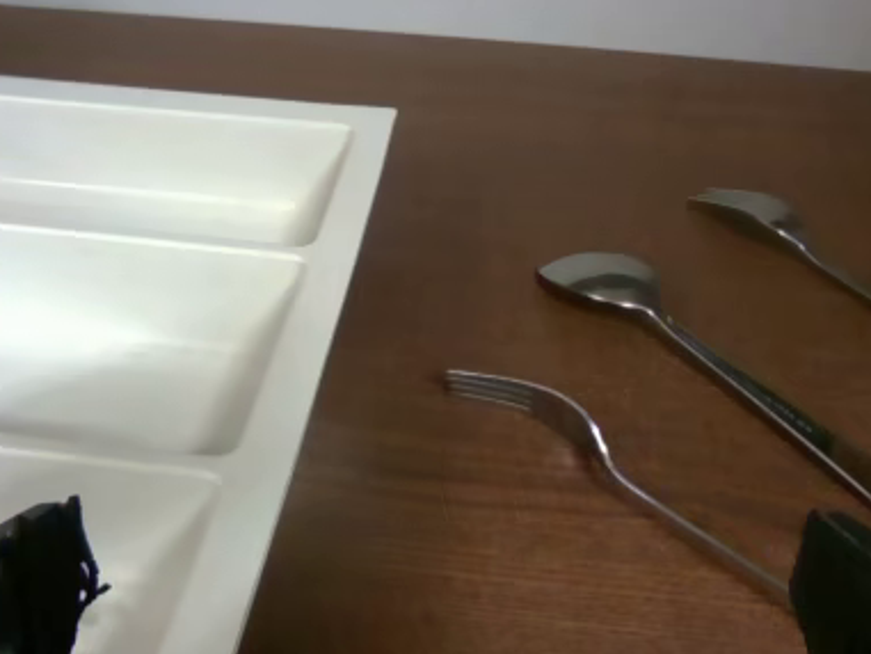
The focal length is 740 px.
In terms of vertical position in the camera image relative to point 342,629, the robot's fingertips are further up.
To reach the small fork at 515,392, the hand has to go right.
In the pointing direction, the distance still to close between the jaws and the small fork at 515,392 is 19.0 cm.
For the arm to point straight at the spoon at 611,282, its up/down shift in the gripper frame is 7.9 cm down.
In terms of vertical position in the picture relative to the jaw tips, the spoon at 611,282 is further up.
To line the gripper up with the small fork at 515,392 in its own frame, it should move 3.3 cm right and 10.3 cm down.
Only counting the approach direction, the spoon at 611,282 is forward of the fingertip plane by 24.6 cm.
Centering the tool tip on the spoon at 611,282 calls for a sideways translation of 8.2 cm right.
